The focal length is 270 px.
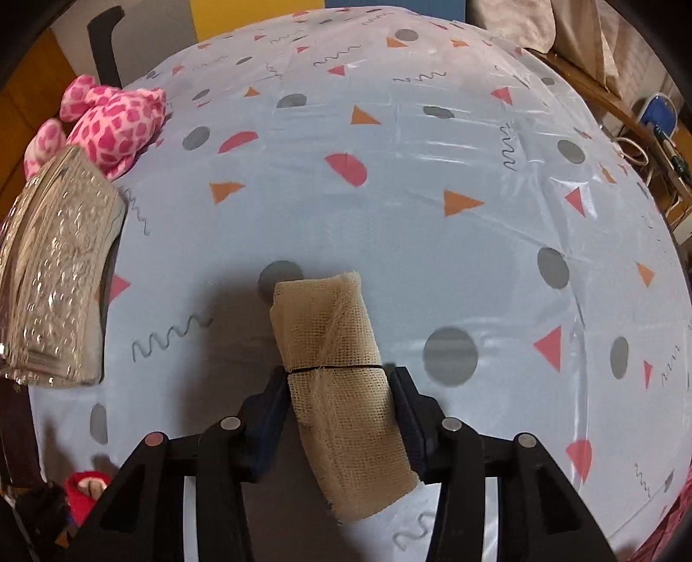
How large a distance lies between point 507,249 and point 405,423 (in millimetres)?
125

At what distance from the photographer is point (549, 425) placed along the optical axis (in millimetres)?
102

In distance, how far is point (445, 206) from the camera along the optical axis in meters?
0.153

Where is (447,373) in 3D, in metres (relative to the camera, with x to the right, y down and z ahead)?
(0.054, 0.036, 0.121)

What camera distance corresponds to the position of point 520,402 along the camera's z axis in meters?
0.110

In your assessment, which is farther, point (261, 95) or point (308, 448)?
point (261, 95)

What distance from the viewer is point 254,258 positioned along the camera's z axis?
14.9 cm

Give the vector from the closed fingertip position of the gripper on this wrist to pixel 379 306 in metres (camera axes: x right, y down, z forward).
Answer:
(0.019, -0.034, 0.006)

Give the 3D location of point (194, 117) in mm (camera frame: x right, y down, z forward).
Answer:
(-170, -216, 220)

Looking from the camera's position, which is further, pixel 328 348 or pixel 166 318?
pixel 166 318

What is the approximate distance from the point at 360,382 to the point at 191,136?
27.6 cm

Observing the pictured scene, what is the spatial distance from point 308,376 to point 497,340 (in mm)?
100

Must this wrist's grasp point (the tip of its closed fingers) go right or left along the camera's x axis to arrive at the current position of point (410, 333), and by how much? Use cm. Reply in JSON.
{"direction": "right", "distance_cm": 3.4}

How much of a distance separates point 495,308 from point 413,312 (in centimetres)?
4.8

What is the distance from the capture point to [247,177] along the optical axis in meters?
0.171

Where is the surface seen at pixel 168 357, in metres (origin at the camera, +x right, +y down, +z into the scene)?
(-0.102, 0.033, 0.132)

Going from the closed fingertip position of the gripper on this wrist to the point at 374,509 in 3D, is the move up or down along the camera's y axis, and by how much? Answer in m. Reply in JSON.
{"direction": "down", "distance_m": 0.045}

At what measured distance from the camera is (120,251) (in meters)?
0.161

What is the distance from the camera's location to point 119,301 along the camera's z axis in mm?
147

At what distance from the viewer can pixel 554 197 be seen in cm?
14.9

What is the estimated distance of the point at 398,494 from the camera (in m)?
0.083

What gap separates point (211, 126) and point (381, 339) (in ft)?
0.853

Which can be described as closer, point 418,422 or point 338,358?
point 418,422

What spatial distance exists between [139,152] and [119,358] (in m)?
0.233

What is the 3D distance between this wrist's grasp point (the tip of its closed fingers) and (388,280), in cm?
5.5

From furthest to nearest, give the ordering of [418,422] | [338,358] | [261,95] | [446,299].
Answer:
1. [261,95]
2. [446,299]
3. [338,358]
4. [418,422]

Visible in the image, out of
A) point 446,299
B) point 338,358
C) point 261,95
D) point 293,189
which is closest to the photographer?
point 338,358
